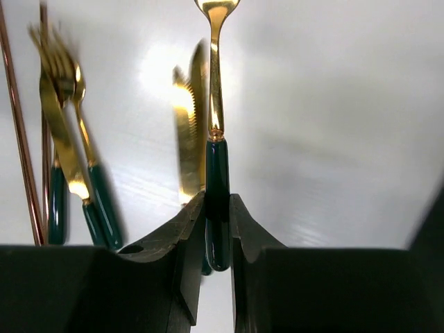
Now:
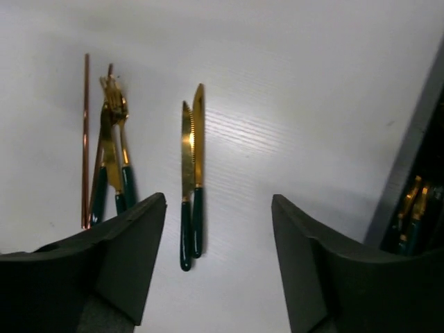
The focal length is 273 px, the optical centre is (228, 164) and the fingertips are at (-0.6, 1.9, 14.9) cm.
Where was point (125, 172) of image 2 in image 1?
[94, 173]
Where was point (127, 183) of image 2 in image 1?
[99, 188]
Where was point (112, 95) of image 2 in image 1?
[55, 56]
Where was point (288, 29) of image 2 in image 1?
out of view
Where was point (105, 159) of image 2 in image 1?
[57, 156]
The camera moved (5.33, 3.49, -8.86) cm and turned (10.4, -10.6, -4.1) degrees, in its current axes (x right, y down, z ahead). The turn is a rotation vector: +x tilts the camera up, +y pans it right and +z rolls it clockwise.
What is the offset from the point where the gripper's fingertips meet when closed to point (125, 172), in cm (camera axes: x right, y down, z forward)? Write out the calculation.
In image 1: (94, 173)
Lens distortion: small
Corrected for the turn = (94, 173) rotated by (-10.4, 10.6, 4.1) degrees = (148, 214)
Shift in y = 214 - 172 = 42 px
Pixels from centre = 214 - 164 = 50 px
Depth = (focal length · move down - pixels from centre · move ahead) / shift = (273 · 3.49 - 50 · (-8.86)) / 42 = (952.77 - (-443)) / 42 = 1395.77 / 42 = 33.2 cm
Right of the camera = (x - centre x) · depth / focal length = (125 - 228) · 33.2 / 273 = -12.5 cm
Down from the camera = (y - centre y) · depth / focal length = (172 - 164) · 33.2 / 273 = 1.0 cm
Offset = (right, down, depth) - fingertips = (-12.5, 1.0, 33.2) - (-0.6, 1.9, 14.9) = (-11.9, -0.9, 18.3) cm
Would closing now pinch that exact spot? no
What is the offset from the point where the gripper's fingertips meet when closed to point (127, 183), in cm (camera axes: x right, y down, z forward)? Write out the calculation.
In image 1: (99, 188)
Lens distortion: small
Corrected for the turn = (99, 188) rotated by (-10.4, 10.6, 4.1) degrees = (151, 229)
Shift in y = 229 - 183 = 46 px
Pixels from centre = 229 - 164 = 65 px
Depth = (focal length · move down - pixels from centre · move ahead) / shift = (273 · 3.49 - 65 · (-8.86)) / 46 = (952.77 - (-575.9)) / 46 = 1528.67 / 46 = 33.2 cm
Right of the camera = (x - centre x) · depth / focal length = (127 - 228) · 33.2 / 273 = -12.3 cm
Down from the camera = (y - centre y) · depth / focal length = (183 - 164) · 33.2 / 273 = 2.3 cm
Offset = (right, down, depth) - fingertips = (-12.3, 2.3, 33.2) - (-0.6, 1.9, 14.9) = (-11.7, 0.4, 18.3) cm
Would closing now pinch that exact spot? no
